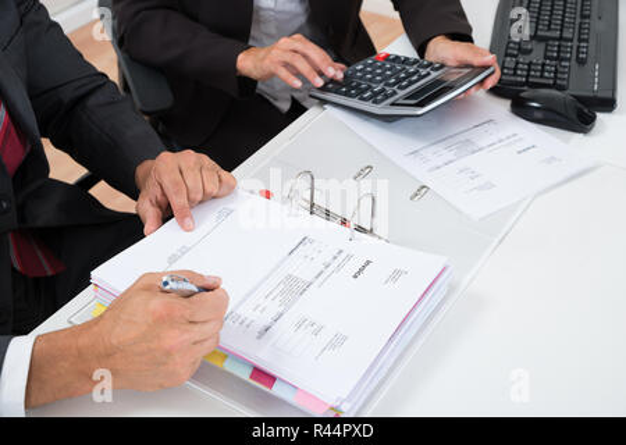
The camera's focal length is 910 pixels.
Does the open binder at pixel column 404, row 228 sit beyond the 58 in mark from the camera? No.
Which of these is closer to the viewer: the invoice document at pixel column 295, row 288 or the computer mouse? The invoice document.
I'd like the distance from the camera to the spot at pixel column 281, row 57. 42.9 in.
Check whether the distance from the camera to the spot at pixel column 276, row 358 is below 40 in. Yes.
